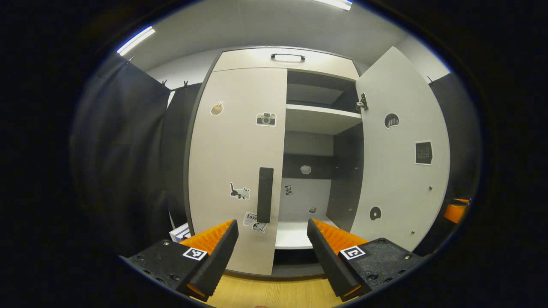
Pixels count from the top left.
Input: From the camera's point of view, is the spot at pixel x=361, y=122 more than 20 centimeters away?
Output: Yes.
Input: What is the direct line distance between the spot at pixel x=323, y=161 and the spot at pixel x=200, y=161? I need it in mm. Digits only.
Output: 522
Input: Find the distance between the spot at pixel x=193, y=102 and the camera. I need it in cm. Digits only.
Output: 90.7
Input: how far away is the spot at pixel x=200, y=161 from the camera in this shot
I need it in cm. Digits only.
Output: 33.3
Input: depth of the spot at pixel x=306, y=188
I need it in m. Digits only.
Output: 0.625
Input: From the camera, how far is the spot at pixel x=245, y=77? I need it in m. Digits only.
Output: 0.357
